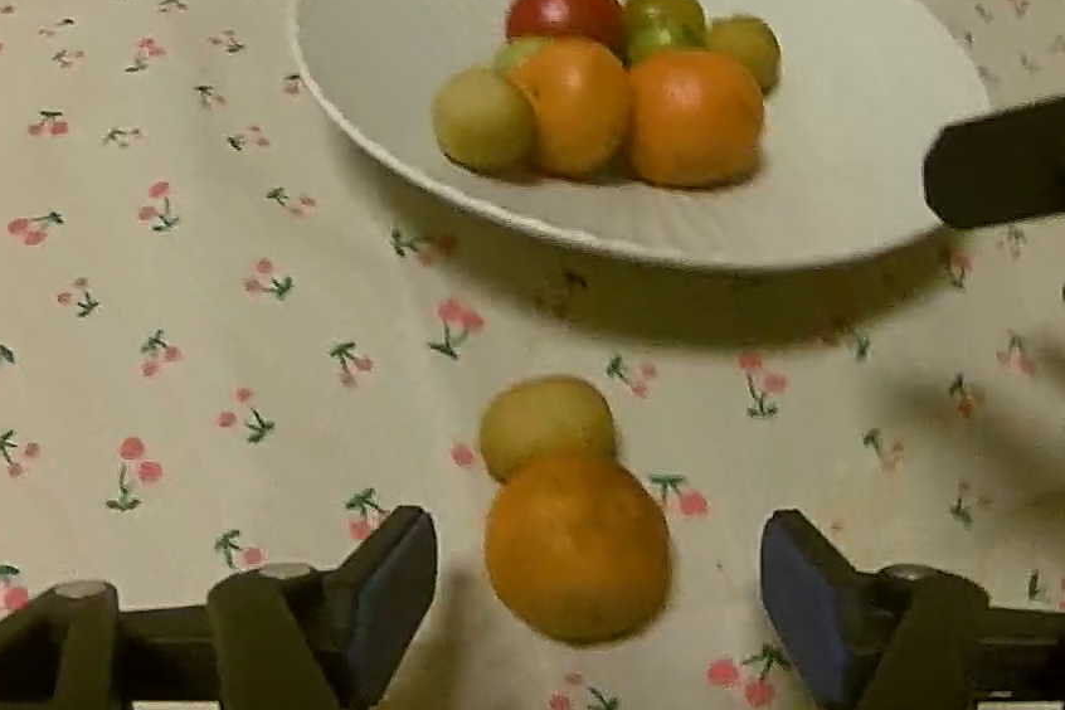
Operator: Reading the picture downward from its upper edge, which comes last, the yellow-green round fruit near (x=482, y=117) or the orange near (x=573, y=531)?
(a) the orange
(b) the yellow-green round fruit
Robot: a
Operator: When a scanner sweeps this picture from top to bottom, does it reach the yellow-green round fruit near (x=482, y=117) later than the orange near (x=573, y=531)?
(a) yes
(b) no
Robot: b
